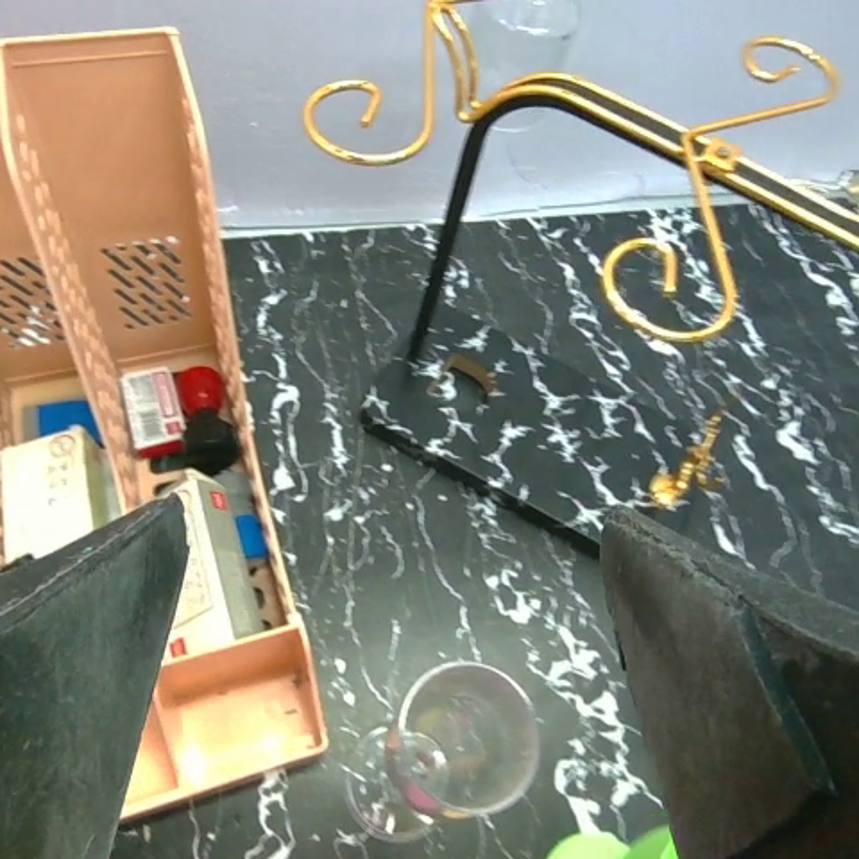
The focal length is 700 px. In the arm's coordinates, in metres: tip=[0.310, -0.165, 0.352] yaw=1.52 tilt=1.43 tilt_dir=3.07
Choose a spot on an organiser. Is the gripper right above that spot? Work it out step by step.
Organiser: pixel (31, 179)
Where the gripper would land: (325, 743)
Offset right in the image ≈ -0.159 m
Offset up in the image ≈ 0.207 m
Image right, in the arm's axes = (cos(yaw), sin(yaw)) = (cos(1.52), sin(1.52)) = (0.051, 0.999)
Image up, in the arm's axes = (-sin(yaw), cos(yaw)) = (-0.999, 0.051)
Move = offset right × image right + offset up × image up = -0.159 × (0.051, 0.999) + 0.207 × (-0.999, 0.051) = (-0.215, -0.148) m
Goal = tip + move = (0.310, -0.165) + (-0.215, -0.148) = (0.095, -0.313) m
Distance to move = √((-0.215)² + (-0.148)²) = 0.261 m
Lined up (within 0.02 m)? 0.261 ≥ 0.02, so no
